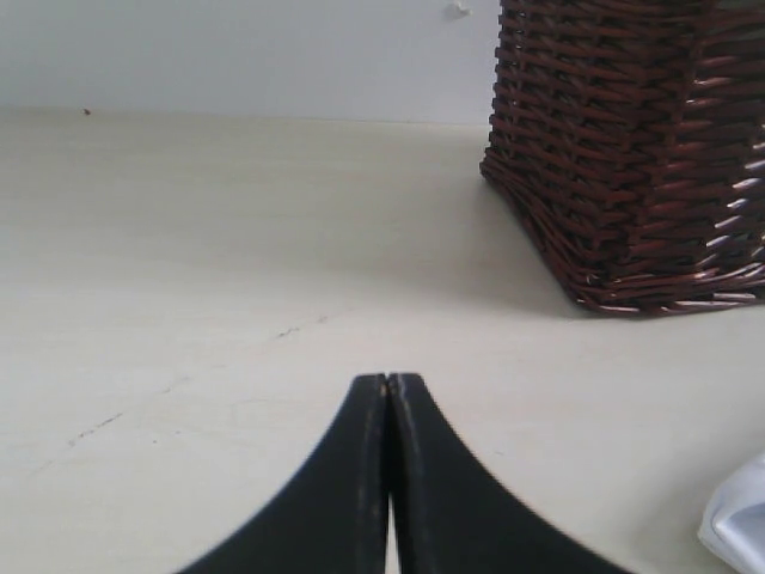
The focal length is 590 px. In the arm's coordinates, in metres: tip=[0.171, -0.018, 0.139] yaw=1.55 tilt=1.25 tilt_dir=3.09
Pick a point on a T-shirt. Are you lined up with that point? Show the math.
T-shirt: at (741, 526)
Going straight down, the gripper lands: below the image
Error right in the image: about 0.192 m
Error up in the image: about 0.071 m
Image right, in the arm's axes = (cos(yaw), sin(yaw)) = (cos(1.55), sin(1.55)) = (0.021, 1.000)
Image up, in the arm's axes = (-sin(yaw), cos(yaw)) = (-1.000, 0.021)
Move = error right * image right + error up * image up = 0.192 * (0.021, 1.000) + 0.071 * (-1.000, 0.021) = (-0.067, 0.193) m
New position = tip + move = (0.171, -0.018) + (-0.067, 0.193) = (0.104, 0.175) m
Distance to move = sqrt((-0.067)^2 + 0.193^2) = 0.204 m
Lined up (within 0.02 m)? 0.204 >= 0.02, so no
